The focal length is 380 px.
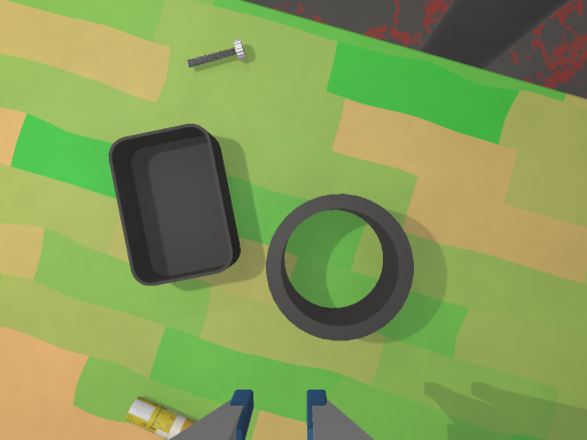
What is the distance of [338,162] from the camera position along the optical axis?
0.29 m

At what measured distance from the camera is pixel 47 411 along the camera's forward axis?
0.978 ft

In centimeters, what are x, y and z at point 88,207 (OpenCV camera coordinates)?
(-16.1, -0.9, 29.6)

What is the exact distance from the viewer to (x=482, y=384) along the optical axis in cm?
28.9

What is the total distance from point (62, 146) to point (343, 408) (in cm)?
30.0

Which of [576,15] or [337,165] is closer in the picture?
[337,165]

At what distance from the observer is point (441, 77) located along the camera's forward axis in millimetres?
287

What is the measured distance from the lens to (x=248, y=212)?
0.29m

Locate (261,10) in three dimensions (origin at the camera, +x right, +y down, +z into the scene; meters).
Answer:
(-0.024, -0.161, 0.290)

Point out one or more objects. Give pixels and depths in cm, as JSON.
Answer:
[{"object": "tray", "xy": [174, 204], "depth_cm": 29.1}, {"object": "battery", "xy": [157, 418], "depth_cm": 27.9}, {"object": "bolt", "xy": [219, 55], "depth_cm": 28.2}]

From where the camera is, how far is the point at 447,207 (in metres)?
0.29

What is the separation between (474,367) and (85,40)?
39.3 centimetres

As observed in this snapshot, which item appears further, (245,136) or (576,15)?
(576,15)

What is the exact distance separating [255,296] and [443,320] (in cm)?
14.6

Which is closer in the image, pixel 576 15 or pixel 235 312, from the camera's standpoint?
pixel 235 312

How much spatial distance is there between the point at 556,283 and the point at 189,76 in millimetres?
323

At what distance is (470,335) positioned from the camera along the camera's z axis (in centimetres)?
28.9

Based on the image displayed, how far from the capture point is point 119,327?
0.30m
